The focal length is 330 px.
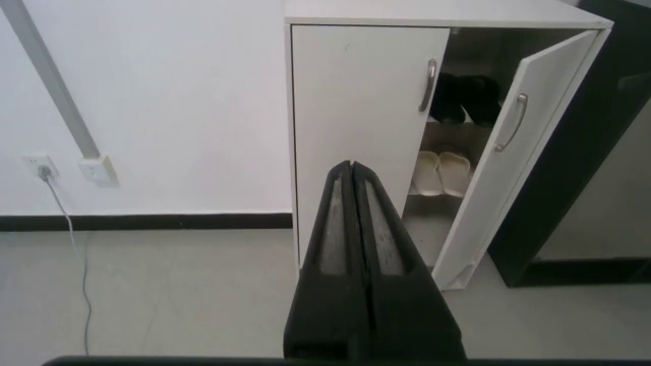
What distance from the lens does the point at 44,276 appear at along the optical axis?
41.98 inches

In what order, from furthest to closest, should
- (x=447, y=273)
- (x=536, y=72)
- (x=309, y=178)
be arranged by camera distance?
(x=447, y=273), (x=309, y=178), (x=536, y=72)

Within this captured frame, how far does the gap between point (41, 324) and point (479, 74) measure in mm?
1414

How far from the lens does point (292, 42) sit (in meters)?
0.512

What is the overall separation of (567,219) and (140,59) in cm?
115.7

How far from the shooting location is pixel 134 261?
1107 mm

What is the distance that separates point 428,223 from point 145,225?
97.6 centimetres

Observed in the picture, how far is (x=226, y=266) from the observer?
110.4cm

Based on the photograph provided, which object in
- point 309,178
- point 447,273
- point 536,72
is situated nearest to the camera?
point 536,72

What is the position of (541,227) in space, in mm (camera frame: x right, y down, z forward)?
(597, 110, 909)

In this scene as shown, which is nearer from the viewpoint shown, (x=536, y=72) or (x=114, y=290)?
(x=536, y=72)

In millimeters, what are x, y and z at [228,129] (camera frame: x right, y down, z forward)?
(-275, -165, 956)

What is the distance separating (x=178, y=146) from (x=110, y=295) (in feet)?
1.670

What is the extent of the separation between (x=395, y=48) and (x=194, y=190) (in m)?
0.814

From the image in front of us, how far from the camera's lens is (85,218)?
3.778 ft

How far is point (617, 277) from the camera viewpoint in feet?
3.699

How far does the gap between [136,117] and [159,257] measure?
47.7 cm

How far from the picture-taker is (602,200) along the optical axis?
0.833 meters

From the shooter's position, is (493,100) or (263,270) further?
(263,270)

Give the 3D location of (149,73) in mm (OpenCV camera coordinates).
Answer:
(-443, -288, 840)

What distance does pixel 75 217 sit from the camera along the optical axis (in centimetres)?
114.7

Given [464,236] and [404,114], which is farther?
[464,236]

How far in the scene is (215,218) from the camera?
1175 mm
